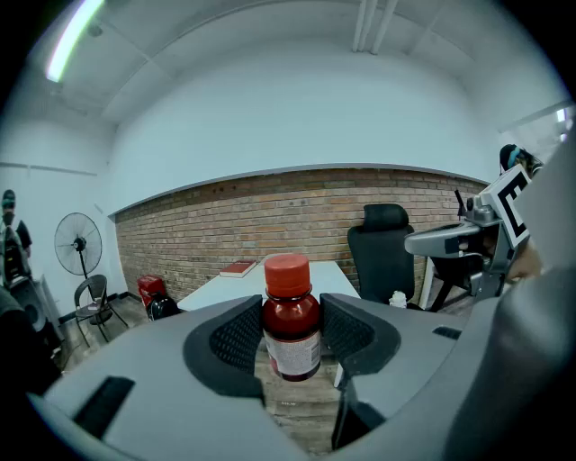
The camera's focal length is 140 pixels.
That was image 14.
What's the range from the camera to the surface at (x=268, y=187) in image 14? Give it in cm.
That's 96.9 centimetres.

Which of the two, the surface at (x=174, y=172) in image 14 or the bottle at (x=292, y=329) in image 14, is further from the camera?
The surface at (x=174, y=172) in image 14, by depth.

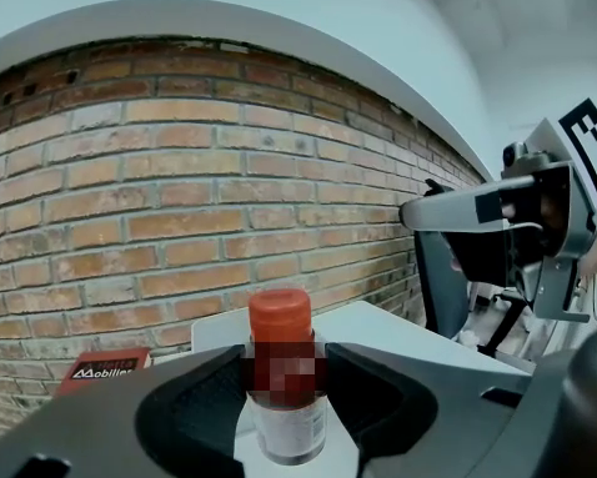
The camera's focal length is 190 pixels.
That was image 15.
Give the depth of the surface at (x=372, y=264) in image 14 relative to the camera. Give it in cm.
It's roughly 72.2 centimetres from the lens.

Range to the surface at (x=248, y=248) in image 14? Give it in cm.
The camera is 101.9 centimetres from the surface at (x=248, y=248) in image 14.

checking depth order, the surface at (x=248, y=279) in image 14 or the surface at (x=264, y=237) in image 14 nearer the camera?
That's the surface at (x=248, y=279) in image 14.

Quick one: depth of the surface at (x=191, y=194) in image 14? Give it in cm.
Around 104.1 centimetres.

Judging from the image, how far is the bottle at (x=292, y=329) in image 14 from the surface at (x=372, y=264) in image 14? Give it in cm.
I get 82.7 centimetres.

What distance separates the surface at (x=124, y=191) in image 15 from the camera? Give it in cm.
Around 25.5 centimetres.

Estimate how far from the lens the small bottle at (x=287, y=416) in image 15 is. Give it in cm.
I'd say 7.0 centimetres.

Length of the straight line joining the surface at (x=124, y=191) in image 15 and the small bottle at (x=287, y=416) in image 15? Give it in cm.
40.0 centimetres

